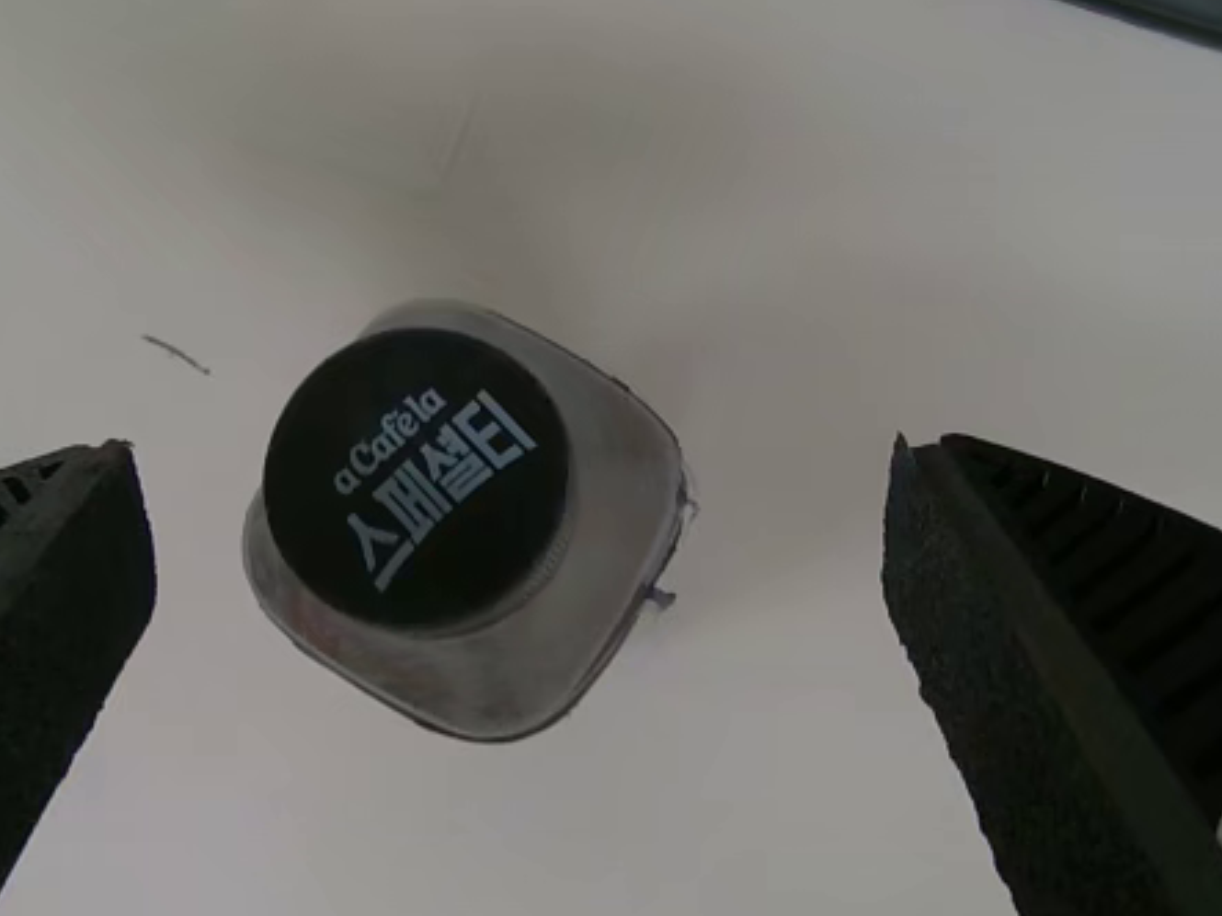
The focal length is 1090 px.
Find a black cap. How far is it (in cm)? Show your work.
Location: (415, 459)
Opposite edges: (308, 586), (524, 370)
Size in the image = √((524 - 308)² + (586 - 370)²) = 305 px
True size ≈ 3.8 cm
Depth = focal length × true size / size in the image = 1090 × 3.8 / 305 = 13.6 cm
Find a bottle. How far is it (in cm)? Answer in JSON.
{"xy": [470, 511], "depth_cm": 13.4}
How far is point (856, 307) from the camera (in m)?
0.309
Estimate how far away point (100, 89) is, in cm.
32.3
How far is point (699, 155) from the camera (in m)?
0.319
